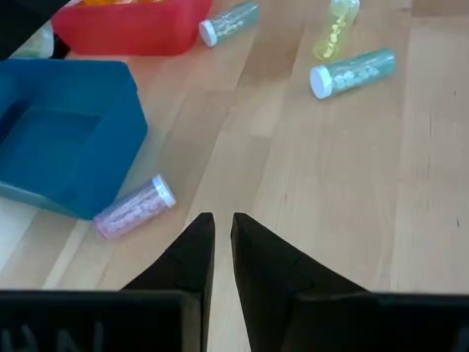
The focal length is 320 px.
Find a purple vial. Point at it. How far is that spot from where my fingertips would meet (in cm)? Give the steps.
Where the fingertips would meet: at (222, 233), depth ~ 11.0 cm
Purple vial: at (135, 205), depth ~ 24.3 cm
Forward = object depth - fingertip depth = 24.3 - 11.0 = 13.3 cm
Right of the fingertips ~ -5.3 cm
Down from the fingertips ~ 0.3 cm
Distance = sqrt(forward**2 + right**2 + down**2) = sqrt(13.3**2 + (-5.3)**2 + 0.3**2) = 14.3 cm
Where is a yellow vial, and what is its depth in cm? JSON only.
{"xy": [335, 26], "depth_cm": 32.0}
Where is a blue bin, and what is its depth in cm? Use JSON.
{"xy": [32, 144], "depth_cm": 33.7}
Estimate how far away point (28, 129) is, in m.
0.35
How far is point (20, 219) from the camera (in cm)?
29.3
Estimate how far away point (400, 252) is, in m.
0.20
